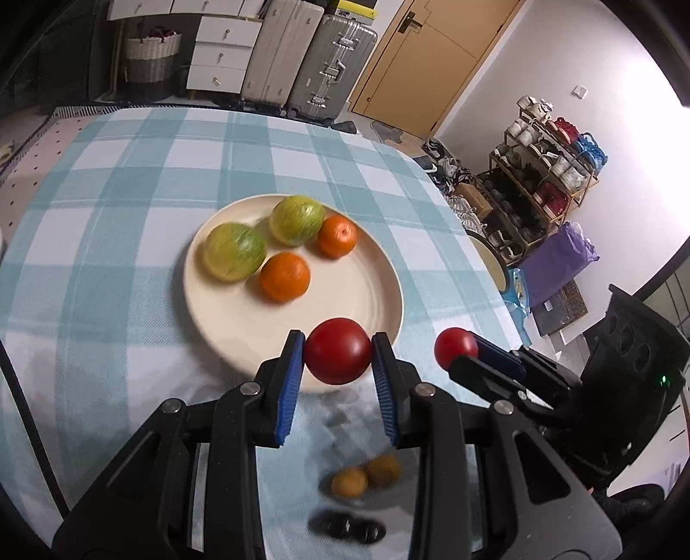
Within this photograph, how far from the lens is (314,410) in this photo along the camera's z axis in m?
0.184

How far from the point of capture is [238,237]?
0.189 meters

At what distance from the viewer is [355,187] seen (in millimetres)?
388

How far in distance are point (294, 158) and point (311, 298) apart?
0.237 m

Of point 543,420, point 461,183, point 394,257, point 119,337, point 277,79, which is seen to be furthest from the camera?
point 461,183

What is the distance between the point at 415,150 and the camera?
198.1cm

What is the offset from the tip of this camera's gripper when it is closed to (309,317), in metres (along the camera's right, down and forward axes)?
(-0.025, 0.007, 0.098)

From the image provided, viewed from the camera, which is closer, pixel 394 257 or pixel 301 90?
pixel 394 257

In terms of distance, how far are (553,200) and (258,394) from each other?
1.707 m

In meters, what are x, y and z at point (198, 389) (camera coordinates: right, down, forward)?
(-0.101, 0.086, 0.158)

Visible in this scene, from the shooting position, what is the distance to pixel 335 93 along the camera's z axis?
1.358 metres

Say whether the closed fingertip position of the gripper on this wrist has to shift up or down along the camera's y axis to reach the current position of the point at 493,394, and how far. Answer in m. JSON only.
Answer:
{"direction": "down", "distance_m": 0.036}

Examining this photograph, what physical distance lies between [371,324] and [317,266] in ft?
0.256

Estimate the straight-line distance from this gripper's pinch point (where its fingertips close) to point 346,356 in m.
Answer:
0.022

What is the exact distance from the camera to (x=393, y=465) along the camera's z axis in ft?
0.509

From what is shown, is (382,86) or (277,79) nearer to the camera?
(277,79)

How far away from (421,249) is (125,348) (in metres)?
0.363

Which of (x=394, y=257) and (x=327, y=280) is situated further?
(x=394, y=257)

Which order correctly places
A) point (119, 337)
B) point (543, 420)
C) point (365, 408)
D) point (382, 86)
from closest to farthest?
1. point (543, 420)
2. point (119, 337)
3. point (365, 408)
4. point (382, 86)

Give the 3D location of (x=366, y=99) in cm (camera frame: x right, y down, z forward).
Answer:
(23.7, -143.3, 189.3)

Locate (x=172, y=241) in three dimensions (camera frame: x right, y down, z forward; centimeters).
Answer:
(-15.7, -2.7, 21.5)

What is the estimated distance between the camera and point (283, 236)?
0.239m

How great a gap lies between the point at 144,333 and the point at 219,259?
0.086 meters

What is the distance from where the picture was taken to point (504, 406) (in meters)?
0.064

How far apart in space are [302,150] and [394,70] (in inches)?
78.20

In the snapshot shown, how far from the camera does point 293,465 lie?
0.495 ft

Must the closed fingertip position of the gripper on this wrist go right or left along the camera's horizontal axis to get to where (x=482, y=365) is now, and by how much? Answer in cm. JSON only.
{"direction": "right", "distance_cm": 8.1}
